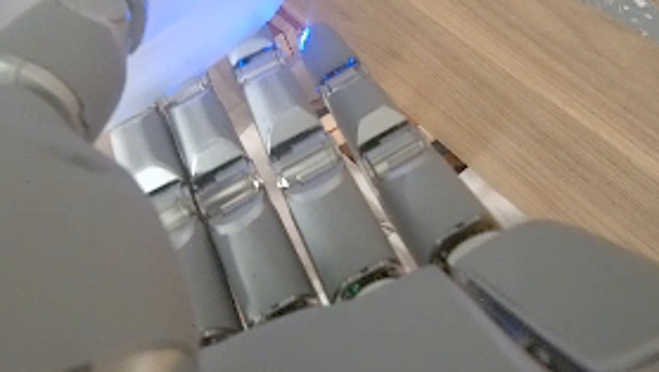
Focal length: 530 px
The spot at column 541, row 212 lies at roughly 49 cm from the camera.
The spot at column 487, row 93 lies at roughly 44 cm from the camera.
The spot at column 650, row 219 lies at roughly 37 cm from the camera.
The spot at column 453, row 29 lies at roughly 42 cm from the camera.
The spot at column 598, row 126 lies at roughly 36 cm from the camera.
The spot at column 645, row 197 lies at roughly 36 cm from the camera.
